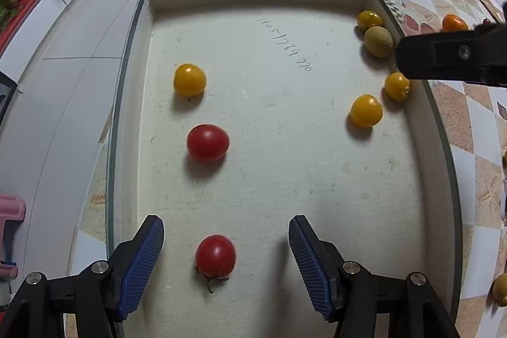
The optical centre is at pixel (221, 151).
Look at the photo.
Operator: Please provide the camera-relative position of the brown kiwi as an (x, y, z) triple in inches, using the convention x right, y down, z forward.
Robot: (4.7, -3.5, 5.8)
